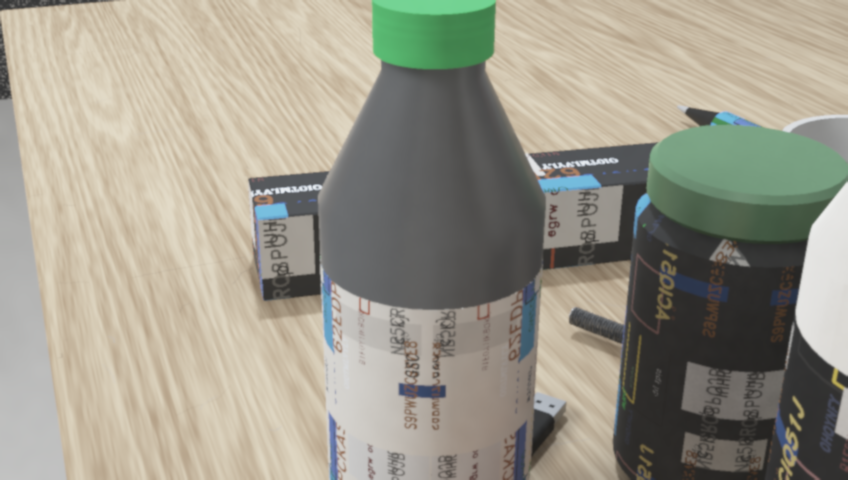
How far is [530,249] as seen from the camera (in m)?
0.279

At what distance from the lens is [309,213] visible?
0.467m

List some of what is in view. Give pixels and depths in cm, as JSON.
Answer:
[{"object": "jar", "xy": [715, 298], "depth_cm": 31.7}]

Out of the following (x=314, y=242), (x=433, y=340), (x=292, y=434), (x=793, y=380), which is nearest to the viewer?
(x=793, y=380)

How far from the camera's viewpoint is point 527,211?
0.901 feet

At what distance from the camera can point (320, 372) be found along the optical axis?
1.414 ft

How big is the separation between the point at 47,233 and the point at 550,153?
0.246m

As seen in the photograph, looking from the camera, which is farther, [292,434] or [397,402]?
[292,434]

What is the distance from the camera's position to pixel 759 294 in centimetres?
31.3

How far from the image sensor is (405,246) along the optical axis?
26.4 cm

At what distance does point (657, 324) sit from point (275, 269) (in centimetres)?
19.4

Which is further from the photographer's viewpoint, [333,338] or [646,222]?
[646,222]

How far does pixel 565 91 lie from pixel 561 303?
28.2cm

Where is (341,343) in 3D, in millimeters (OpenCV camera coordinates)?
(-21, 27, 289)

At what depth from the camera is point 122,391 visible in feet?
1.373

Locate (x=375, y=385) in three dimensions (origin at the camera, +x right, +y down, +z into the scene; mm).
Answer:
(-12, 37, 285)

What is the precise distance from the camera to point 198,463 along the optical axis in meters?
0.380

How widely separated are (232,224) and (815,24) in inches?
21.55
